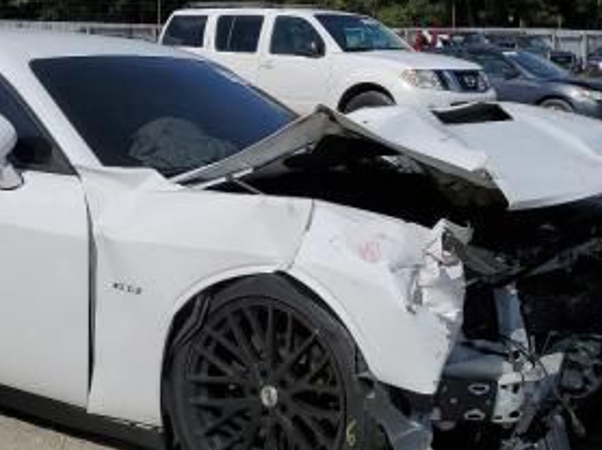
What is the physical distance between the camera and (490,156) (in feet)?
12.9

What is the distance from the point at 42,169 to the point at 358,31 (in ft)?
40.0

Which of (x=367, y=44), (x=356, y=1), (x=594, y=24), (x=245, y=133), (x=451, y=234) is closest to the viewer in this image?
(x=451, y=234)

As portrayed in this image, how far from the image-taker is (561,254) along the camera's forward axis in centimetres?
408

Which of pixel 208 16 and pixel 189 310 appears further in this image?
pixel 208 16

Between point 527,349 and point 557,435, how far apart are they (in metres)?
0.31

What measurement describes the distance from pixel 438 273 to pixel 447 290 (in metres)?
0.06

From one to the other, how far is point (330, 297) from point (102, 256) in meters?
0.83

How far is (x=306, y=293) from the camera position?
352 centimetres

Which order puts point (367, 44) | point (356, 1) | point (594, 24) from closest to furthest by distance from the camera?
1. point (367, 44)
2. point (356, 1)
3. point (594, 24)

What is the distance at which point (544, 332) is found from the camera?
399 centimetres

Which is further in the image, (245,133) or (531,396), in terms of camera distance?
(245,133)

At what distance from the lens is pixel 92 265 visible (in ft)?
12.6

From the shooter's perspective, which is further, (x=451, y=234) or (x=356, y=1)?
(x=356, y=1)

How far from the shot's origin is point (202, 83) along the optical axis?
4902 mm

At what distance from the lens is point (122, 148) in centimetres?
414

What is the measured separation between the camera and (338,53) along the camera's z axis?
15063 mm

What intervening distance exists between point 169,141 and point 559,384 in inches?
63.6

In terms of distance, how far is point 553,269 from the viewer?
13.2 ft

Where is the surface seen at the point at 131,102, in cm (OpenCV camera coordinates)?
(-65, -47, 444)

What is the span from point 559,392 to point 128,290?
4.57 feet

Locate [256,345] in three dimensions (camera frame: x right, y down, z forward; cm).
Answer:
(-14, 37, 360)

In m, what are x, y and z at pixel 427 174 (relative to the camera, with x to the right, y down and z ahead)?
(0.44, -0.18, 4.16)
